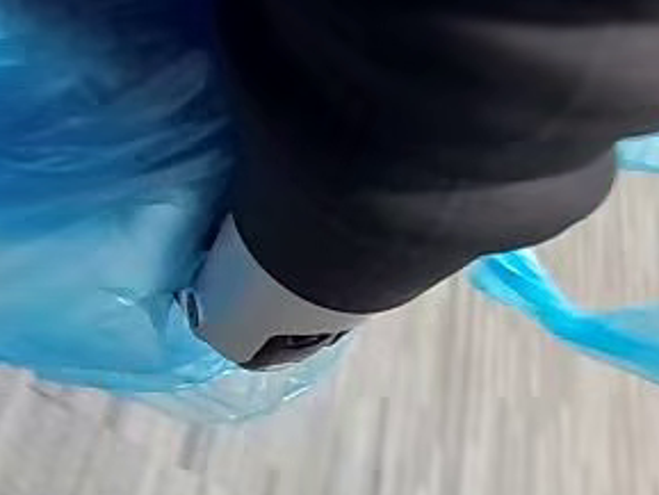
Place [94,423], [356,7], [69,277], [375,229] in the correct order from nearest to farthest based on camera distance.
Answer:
[356,7]
[375,229]
[69,277]
[94,423]

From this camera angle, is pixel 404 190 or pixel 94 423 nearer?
pixel 404 190

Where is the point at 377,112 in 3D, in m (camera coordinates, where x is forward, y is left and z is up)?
(0.074, -0.005, 0.014)

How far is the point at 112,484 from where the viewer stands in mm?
754

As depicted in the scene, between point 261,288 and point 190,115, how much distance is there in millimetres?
29

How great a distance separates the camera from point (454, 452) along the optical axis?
1.26m

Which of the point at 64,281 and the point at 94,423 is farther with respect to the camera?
the point at 94,423

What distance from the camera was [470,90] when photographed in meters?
0.07

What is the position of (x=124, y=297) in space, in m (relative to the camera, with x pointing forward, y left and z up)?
(0.129, 0.039, -0.010)

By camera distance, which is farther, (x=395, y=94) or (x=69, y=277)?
(x=69, y=277)

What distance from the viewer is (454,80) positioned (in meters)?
0.07

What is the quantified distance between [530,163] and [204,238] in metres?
0.06

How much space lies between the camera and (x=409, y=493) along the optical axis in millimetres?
1136

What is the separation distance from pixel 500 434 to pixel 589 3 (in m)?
1.41

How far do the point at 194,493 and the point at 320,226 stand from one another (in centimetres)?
82.3

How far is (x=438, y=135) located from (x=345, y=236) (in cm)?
2.3

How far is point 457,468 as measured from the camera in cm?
125.0

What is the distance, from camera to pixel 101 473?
746mm

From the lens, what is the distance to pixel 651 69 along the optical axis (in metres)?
0.07

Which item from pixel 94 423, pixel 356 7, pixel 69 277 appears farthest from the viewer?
pixel 94 423

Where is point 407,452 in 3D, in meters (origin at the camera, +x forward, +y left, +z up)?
(1.153, -0.123, -0.334)

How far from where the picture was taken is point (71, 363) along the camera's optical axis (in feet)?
0.50

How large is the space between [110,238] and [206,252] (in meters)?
0.02
